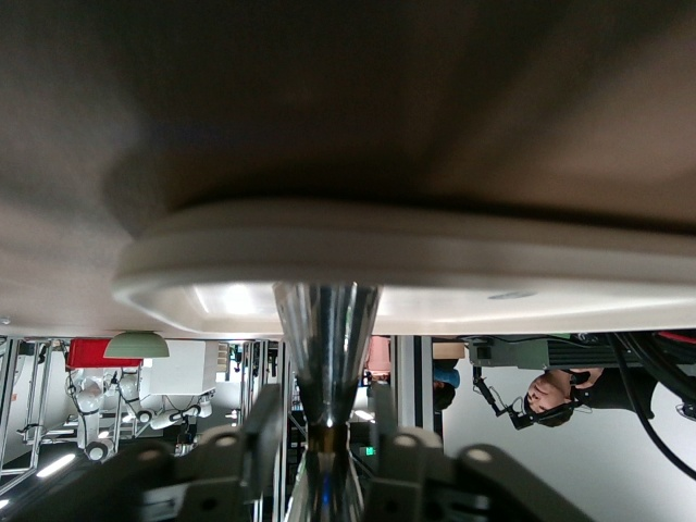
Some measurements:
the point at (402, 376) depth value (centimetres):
50
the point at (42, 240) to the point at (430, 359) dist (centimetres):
46
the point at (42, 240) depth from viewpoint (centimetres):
10
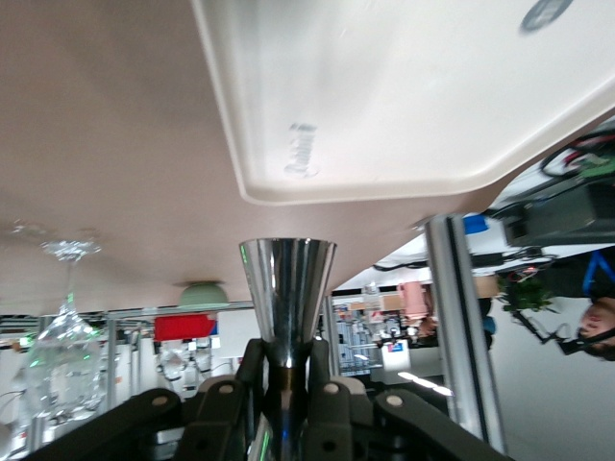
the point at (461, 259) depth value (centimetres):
46
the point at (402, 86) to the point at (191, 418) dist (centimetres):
18
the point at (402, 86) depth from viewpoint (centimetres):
20
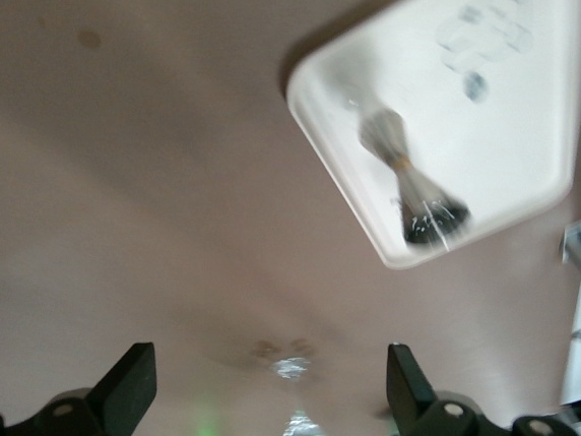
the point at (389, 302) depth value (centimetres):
57
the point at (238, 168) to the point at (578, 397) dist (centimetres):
152
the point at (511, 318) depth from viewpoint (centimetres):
71
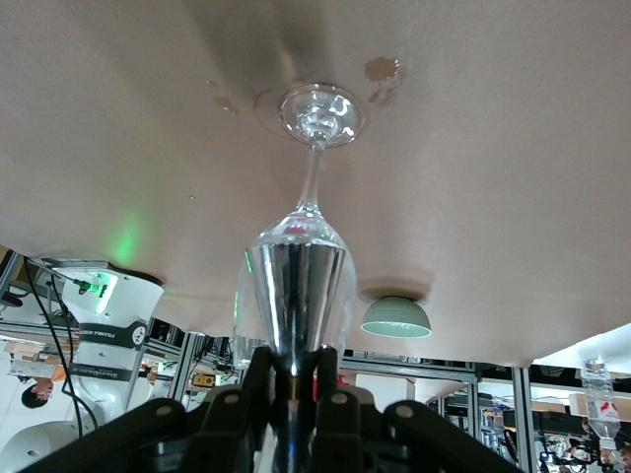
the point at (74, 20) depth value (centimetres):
25
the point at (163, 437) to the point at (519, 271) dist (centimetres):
55
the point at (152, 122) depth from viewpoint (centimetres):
34
